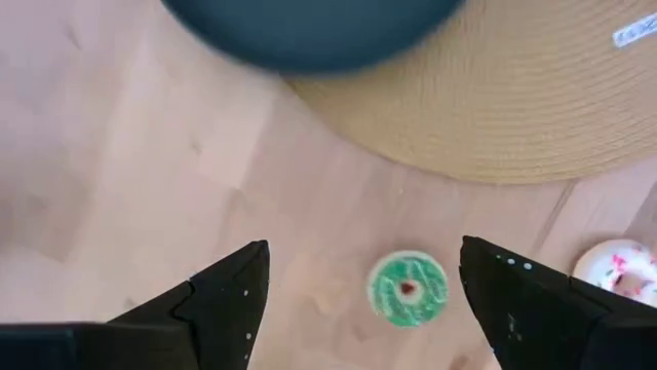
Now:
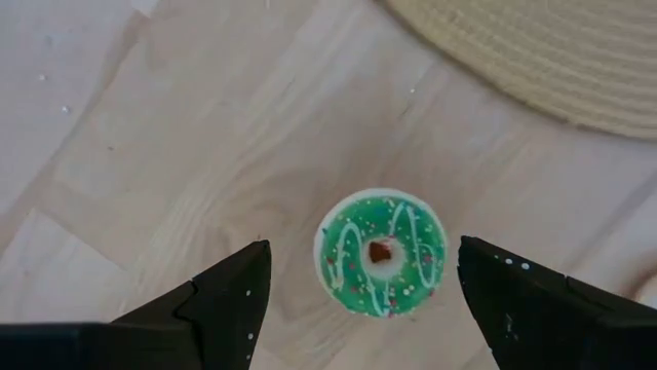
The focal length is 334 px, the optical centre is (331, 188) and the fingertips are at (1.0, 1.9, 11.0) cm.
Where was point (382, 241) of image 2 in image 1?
[407, 282]
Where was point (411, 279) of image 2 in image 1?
[429, 300]
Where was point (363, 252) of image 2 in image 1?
[398, 291]
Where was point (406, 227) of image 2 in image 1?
[417, 272]
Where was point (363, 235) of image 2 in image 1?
[395, 282]
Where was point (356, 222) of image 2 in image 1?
[388, 276]
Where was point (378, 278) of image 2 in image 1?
[410, 303]
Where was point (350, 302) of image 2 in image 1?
[398, 322]
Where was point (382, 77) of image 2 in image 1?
[380, 189]
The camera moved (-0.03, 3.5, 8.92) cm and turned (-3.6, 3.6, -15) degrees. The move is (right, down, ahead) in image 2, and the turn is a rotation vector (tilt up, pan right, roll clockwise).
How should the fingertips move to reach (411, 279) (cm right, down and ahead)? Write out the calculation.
In image 1: (429, 300)
Lens distortion: small
Without the rotation = (429, 300) rotated by (3.6, -3.6, 15) degrees = (377, 294)
Disparity in x = 377 - 411 = -34 px
Pixels from centre = 377 - 331 = 46 px
Depth = (focal length * move right - pixels from centre * move ahead) / disparity = (334 * (-0.03) - 46 * 8.92) / (-34) = (-10.02 - 410.32) / (-34) = -420.34 / (-34) = 12.4 cm
Right of the camera = (x - centre x) * depth / focal length = (411 - 331) * 12.4 / 334 = 3.0 cm
Down from the camera = (y - centre y) * depth / focal length = (279 - 188) * 12.4 / 334 = 3.4 cm
From the fingertips = (right, down, depth) - fingertips = (3.0, 3.4, 12.4) - (1.0, 1.9, 11.0) = (2.0, 1.5, 1.4) cm
Between the fingers? no
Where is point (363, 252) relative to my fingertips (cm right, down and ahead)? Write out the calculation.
In image 1: (398, 291)
Lens distortion: small, but the shift is too small to rely on once the turn is undone
Depth by eye ~ 12.0 cm
Right of the camera = (x - centre x) * depth / focal length = (363 - 331) * 12.0 / 334 = 1.1 cm
Down from the camera = (y - centre y) * depth / focal length = (252 - 188) * 12.0 / 334 = 2.3 cm
From the fingertips = (right, down, depth) - fingertips = (1.1, 2.3, 12.0) - (1.0, 1.9, 11.0) = (0.1, 0.4, 1.0) cm
Between the fingers? maybe
